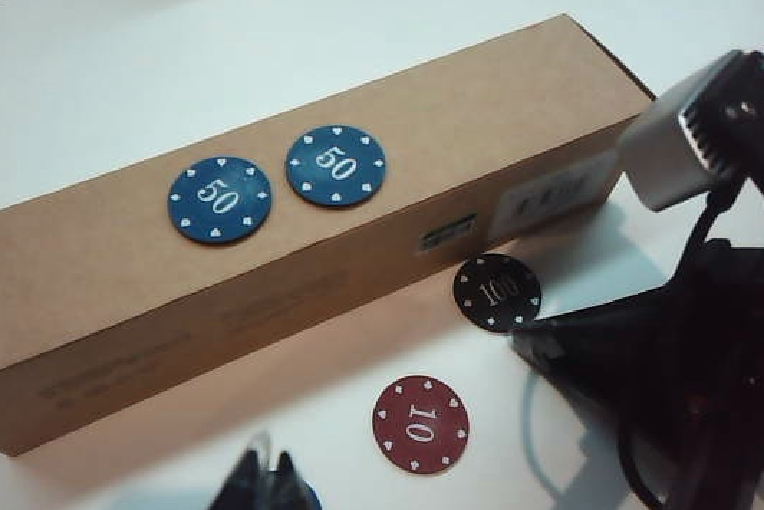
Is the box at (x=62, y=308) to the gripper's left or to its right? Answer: The answer is left.
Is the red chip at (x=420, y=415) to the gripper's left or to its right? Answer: The answer is right.
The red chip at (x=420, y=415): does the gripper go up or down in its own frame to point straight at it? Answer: The gripper should go down.
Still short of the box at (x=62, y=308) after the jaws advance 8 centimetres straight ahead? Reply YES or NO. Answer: YES
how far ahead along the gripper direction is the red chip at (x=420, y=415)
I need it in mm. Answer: 129 millimetres more.
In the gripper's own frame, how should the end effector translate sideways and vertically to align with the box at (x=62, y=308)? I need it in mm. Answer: You'd move 82 millimetres to the left and 55 millimetres down.
